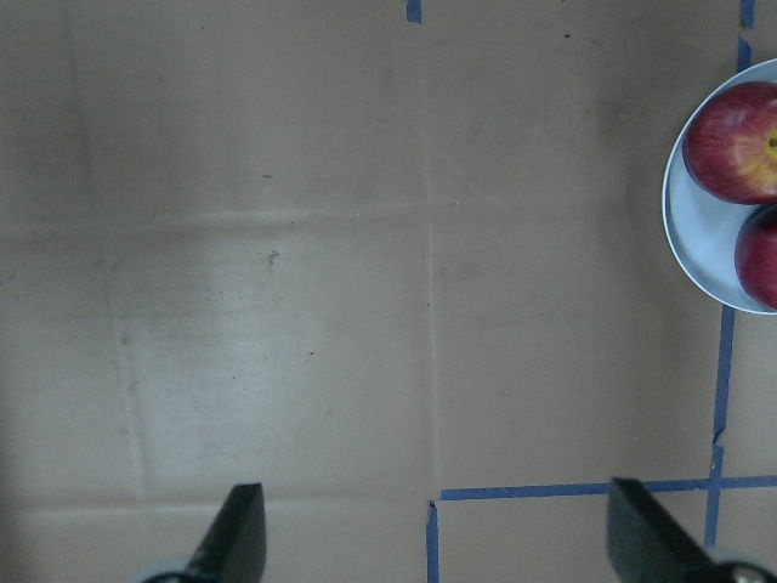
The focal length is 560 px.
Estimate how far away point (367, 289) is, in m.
0.43
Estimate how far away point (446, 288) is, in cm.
43.5
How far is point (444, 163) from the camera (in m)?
0.41
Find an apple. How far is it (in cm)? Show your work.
Position in the image: (730, 145)
Opposite edges: (729, 89), (729, 201)
Apparent size = 201 - 89 = 112 px
True size ≈ 7.1 cm
Distance from the camera = focal length × true size / apparent size = 560 × 7.1 / 112 = 35.5 cm
